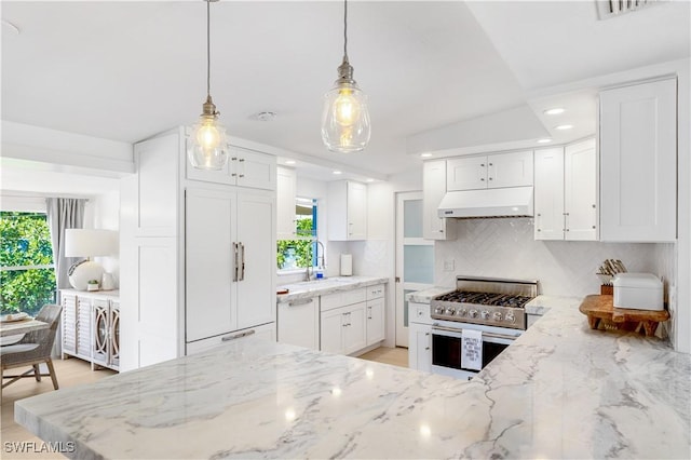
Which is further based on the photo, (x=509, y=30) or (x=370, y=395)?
(x=509, y=30)

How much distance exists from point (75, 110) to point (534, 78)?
2.73 m

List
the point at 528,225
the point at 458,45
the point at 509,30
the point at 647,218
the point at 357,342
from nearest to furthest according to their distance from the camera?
the point at 509,30
the point at 647,218
the point at 458,45
the point at 528,225
the point at 357,342

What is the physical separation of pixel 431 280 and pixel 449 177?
1682 mm

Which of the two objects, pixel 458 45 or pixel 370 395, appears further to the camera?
pixel 458 45

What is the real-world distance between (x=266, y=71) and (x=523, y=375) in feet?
6.81

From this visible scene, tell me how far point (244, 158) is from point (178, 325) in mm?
1450

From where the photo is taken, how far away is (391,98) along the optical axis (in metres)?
2.98

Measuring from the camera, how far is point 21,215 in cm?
539

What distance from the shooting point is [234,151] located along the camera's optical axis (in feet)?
11.2

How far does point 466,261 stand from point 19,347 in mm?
4531

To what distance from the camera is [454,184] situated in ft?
12.9

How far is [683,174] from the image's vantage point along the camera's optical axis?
184 cm

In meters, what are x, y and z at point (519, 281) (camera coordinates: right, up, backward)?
(1.64, -0.48, -3.85)

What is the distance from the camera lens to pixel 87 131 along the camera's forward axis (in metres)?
2.91

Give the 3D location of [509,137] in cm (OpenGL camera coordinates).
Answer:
(135, 76, -338)

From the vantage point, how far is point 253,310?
11.7 feet

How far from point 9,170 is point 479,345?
15.0 feet

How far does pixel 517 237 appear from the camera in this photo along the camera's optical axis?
12.9 ft

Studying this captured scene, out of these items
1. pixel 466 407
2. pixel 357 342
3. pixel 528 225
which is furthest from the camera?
pixel 357 342

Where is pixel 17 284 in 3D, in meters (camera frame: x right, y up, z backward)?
(-4.26, -0.71, -5.34)

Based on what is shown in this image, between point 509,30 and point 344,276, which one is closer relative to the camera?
point 509,30

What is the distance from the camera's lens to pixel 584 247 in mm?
3584
